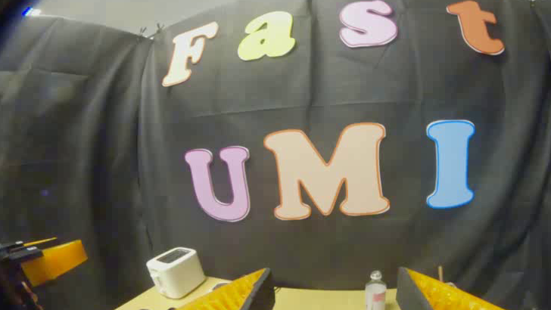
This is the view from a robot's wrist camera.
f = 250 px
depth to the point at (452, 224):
59.0 cm
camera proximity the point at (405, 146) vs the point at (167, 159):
the point at (405, 146)
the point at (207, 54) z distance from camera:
85.9 cm
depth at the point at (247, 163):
80.9 cm
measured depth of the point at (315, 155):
72.8 cm
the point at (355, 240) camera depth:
70.1 cm
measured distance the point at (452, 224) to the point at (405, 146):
34.2 cm
